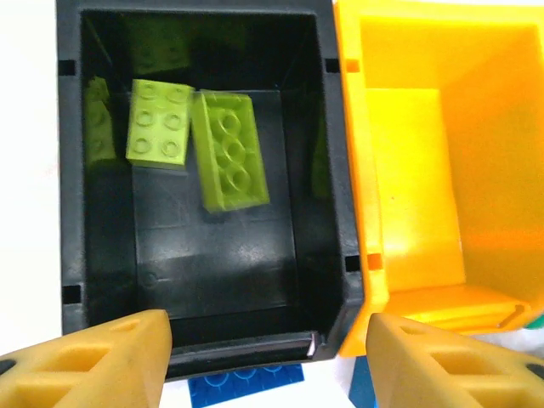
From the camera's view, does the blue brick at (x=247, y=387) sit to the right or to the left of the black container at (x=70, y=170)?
right
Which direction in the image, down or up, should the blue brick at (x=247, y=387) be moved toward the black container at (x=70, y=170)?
up
